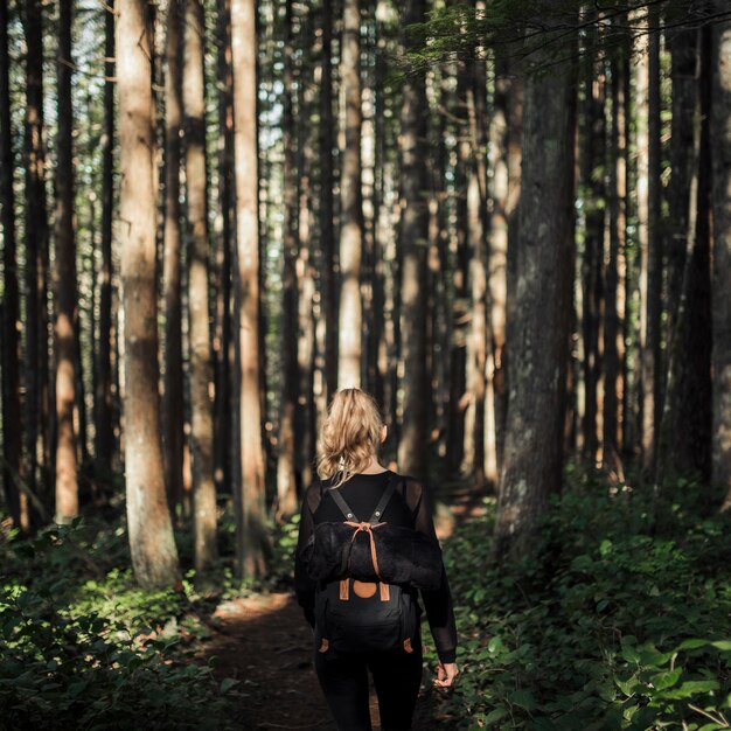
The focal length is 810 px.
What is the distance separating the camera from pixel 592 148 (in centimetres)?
2133

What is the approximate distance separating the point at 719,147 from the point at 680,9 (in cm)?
422

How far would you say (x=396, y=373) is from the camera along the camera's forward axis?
30.3 metres

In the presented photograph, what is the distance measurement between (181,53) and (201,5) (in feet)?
2.86

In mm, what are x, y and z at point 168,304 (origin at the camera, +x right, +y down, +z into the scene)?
(-3177, -990, 13016)

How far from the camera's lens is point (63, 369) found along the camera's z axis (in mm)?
15609

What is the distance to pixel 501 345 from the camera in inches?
594

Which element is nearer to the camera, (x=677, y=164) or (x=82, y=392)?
(x=677, y=164)

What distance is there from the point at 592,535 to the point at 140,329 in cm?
542

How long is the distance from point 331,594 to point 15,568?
1095 centimetres

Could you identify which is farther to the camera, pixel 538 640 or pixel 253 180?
pixel 253 180

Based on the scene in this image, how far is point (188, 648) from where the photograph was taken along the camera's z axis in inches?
319

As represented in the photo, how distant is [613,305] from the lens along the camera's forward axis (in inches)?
755

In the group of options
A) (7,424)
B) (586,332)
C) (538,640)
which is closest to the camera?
(538,640)

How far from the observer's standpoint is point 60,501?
15.3 metres

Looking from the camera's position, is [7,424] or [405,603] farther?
[7,424]

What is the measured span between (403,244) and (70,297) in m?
6.37

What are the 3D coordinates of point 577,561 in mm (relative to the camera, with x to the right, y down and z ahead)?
(1876, 1732, 7137)

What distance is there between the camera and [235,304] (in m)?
12.1

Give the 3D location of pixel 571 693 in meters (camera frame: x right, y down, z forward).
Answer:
(1.33, 2.12, 5.21)

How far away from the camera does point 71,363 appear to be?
15758 millimetres

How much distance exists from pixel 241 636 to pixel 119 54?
6.67m

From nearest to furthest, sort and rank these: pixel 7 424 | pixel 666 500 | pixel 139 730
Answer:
pixel 139 730 → pixel 666 500 → pixel 7 424
